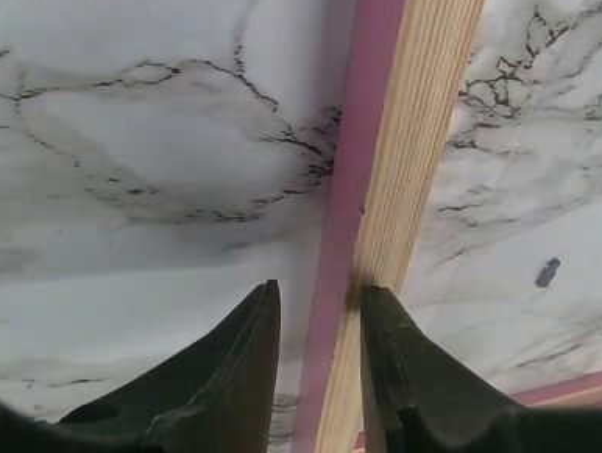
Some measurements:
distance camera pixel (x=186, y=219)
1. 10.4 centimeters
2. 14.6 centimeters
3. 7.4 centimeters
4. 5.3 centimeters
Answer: 2
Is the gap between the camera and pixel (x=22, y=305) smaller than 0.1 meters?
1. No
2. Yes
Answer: 1
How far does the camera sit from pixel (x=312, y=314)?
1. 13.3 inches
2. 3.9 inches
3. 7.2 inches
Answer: 3
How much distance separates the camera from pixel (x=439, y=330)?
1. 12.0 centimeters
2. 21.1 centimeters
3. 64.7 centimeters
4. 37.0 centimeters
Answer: 2
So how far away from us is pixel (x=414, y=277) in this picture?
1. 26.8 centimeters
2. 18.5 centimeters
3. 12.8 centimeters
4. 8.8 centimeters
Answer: 2
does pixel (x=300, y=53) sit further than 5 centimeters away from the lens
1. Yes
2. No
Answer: 1
